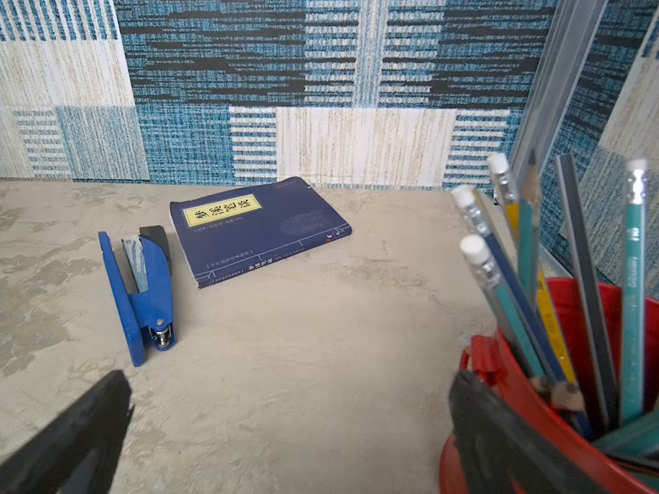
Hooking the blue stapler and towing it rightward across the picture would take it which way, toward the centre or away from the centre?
toward the centre
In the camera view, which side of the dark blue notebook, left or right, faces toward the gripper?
right
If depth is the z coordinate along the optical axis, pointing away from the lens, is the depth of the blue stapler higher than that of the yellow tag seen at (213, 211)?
no
